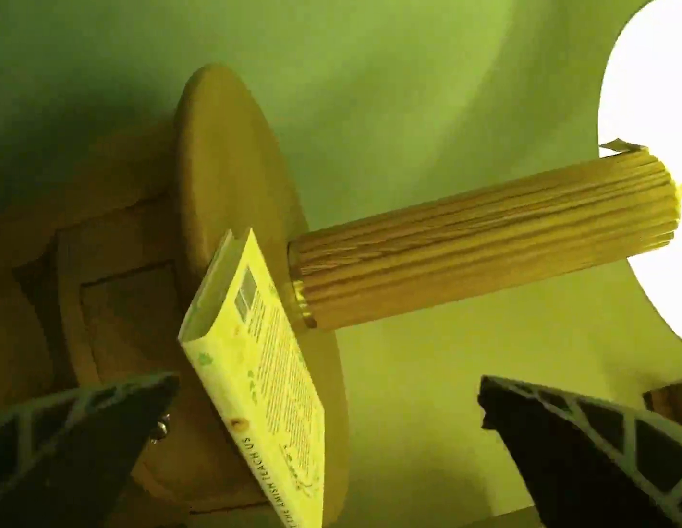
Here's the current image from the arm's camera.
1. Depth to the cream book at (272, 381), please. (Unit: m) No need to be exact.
0.29 metres from the camera.
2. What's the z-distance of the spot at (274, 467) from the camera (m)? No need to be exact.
0.27 metres or so.
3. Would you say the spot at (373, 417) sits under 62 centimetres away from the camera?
no
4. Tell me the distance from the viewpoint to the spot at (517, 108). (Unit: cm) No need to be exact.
89 centimetres, roughly.
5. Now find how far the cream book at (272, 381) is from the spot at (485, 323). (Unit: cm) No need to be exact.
That's roughly 111 centimetres.
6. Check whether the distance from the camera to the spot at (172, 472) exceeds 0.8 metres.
no
